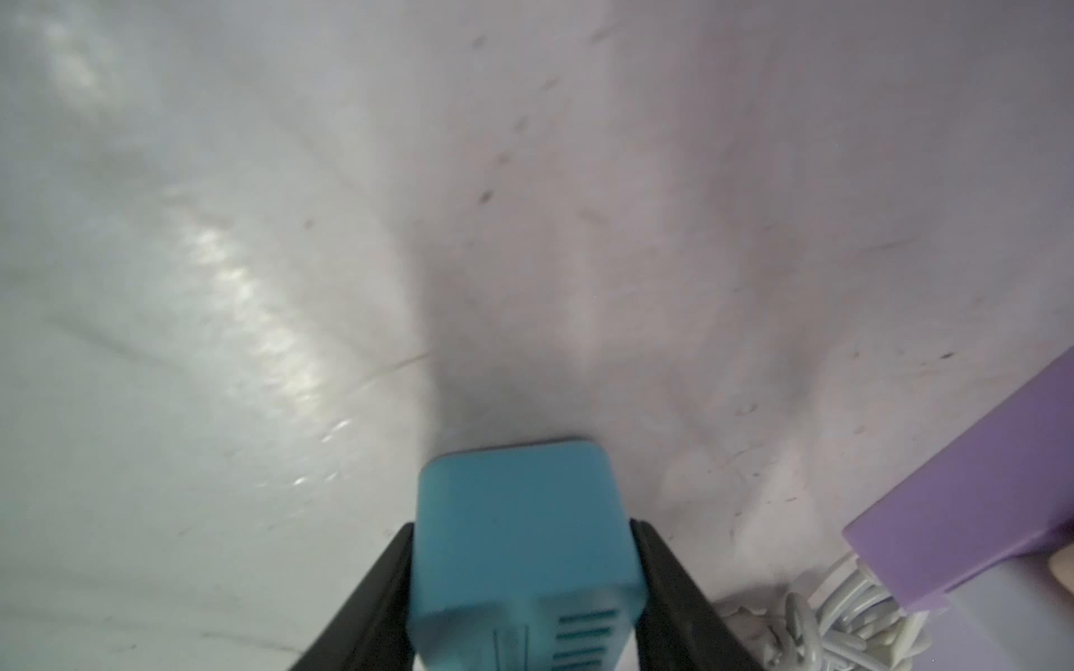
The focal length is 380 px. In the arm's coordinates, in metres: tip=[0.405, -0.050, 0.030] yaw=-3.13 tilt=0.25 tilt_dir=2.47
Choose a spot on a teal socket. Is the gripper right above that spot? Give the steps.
Teal socket: pixel (518, 510)
Going straight down, the gripper lands at: (531, 542)
Gap right in the image: about -0.003 m
Gap up in the image: about 0.018 m
Image right, in the arm's axes = (cos(yaw), sin(yaw)) = (cos(-3.13), sin(-3.13)) = (-1.000, -0.012)
Image up, in the arm's axes = (-sin(yaw), cos(yaw)) = (0.012, -1.000)
Move = gap right * image right + gap up * image up = -0.003 * (-1.000, -0.012) + 0.018 * (0.012, -1.000) = (0.003, -0.018) m
Goal = tip + move = (0.405, -0.050) + (0.003, -0.018) = (0.408, -0.068) m
Length of the move = sqrt(0.003^2 + (-0.018)^2) = 0.018 m
Lined up (within 0.02 m)? 0.018 < 0.02, so yes
